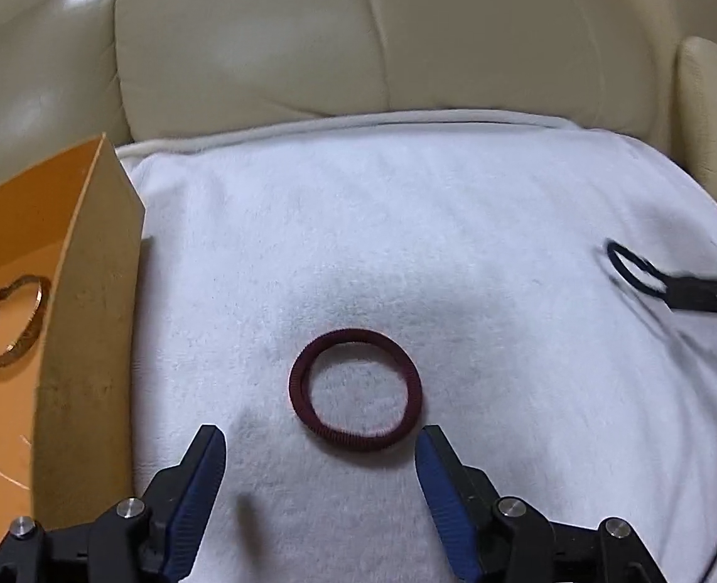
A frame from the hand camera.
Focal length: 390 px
<question>depth of the white towel seen at (444, 230)</question>
<answer>approx. 20.6 cm</answer>
<question>How much farther into the scene does the backrest seen at (318, 29) lie than pixel (488, 330)?</question>
<answer>approx. 11.1 cm</answer>
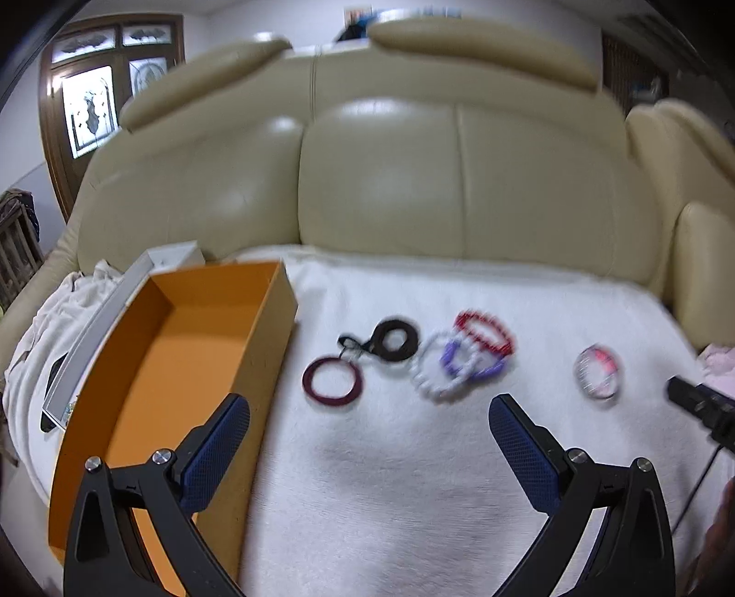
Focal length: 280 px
<question>depth of the white towel seen at (390, 482)</question>
<answer>approx. 16.9 cm</answer>
<question>How much farther into the scene does pixel (380, 136) lie than the open orange box seen at (183, 367)?</question>
<answer>approx. 10.0 cm</answer>
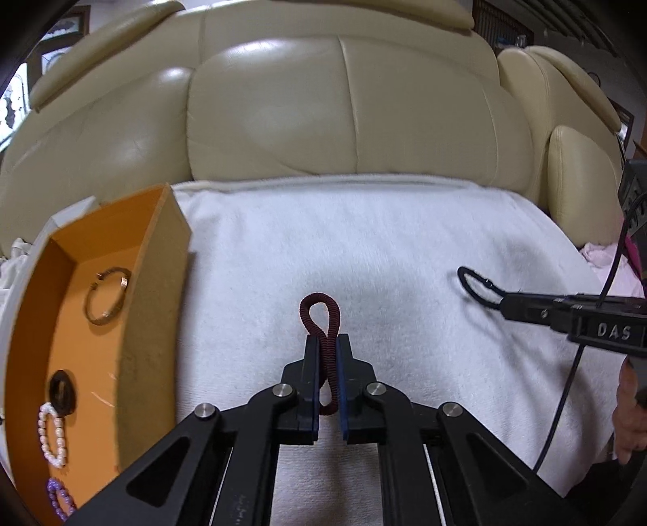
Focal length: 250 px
<question>depth of pixel (159, 290)</question>
<answer>approx. 14.1 cm</answer>
<question>How much farther into the scene does pixel (156, 433) lie than pixel (206, 447)?</question>
<answer>approx. 4.4 cm</answer>
